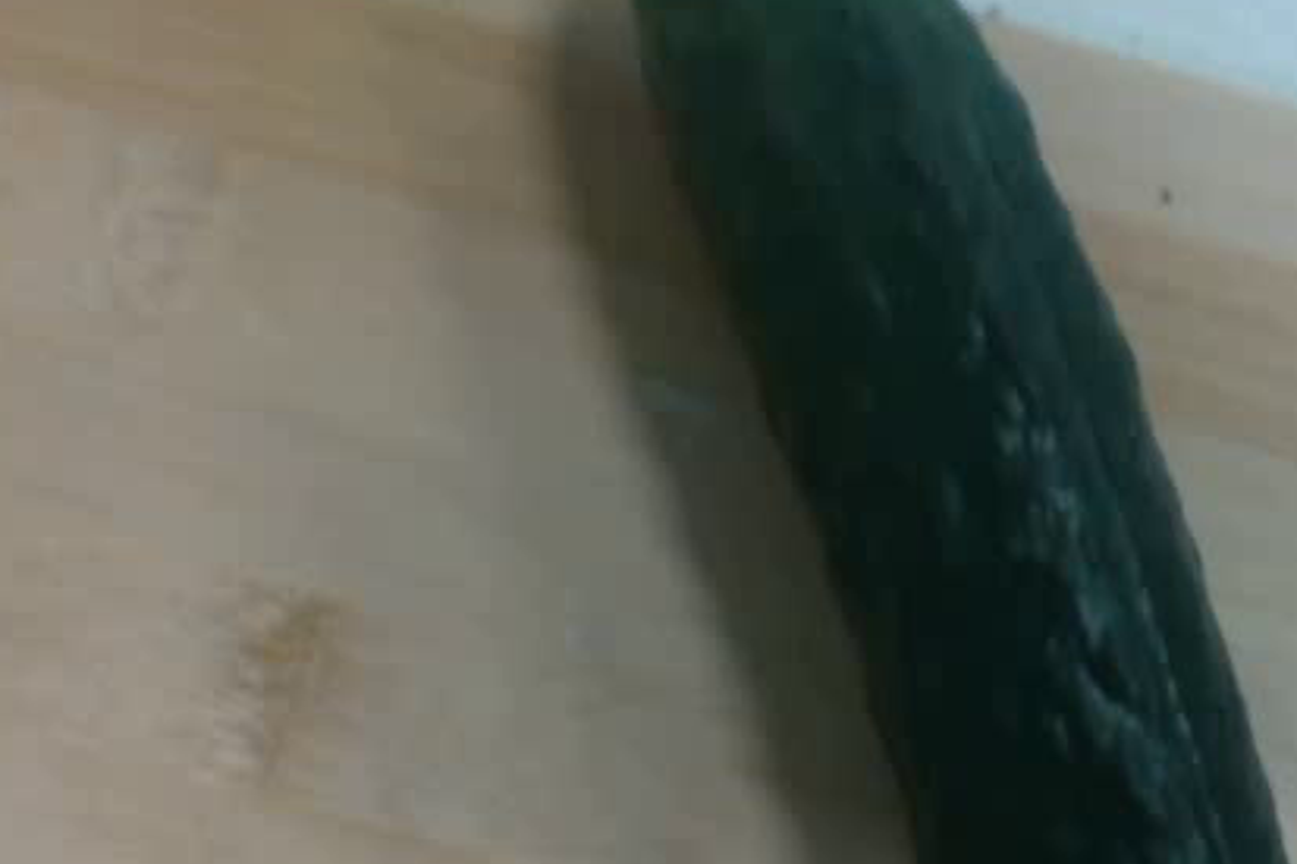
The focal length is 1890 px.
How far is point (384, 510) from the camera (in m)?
0.221
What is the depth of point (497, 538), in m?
0.222
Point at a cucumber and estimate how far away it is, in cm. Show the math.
Pixel: (946, 369)
Edges: (849, 623), (1179, 509)
Size in the image = sqrt((1179 - 849)^2 + (623 - 509)^2) = 349 px
Physical size: about 3.7 cm
Distance from the camera = focal length * physical size / size in the image = 1890 * 3.7 / 349 = 20.0 cm
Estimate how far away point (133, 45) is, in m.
0.223
